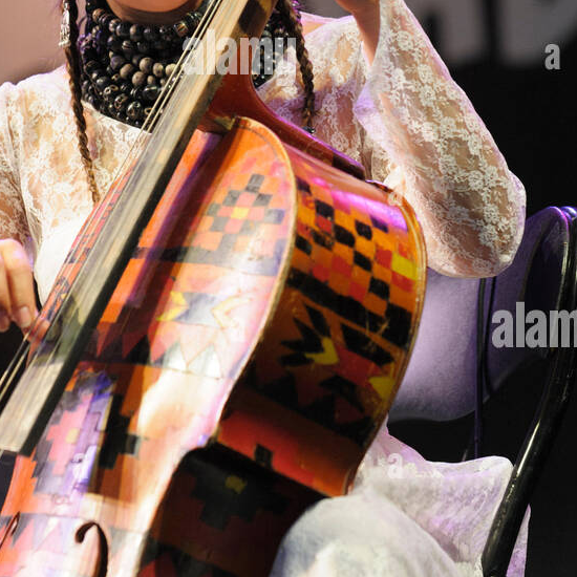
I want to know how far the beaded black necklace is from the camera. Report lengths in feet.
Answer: About 5.3ft from the camera.
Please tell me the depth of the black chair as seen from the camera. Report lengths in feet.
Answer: The camera is 5.5ft from the black chair.
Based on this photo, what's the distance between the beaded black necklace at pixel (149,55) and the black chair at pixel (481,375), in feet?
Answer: Looks like 1.3ft.
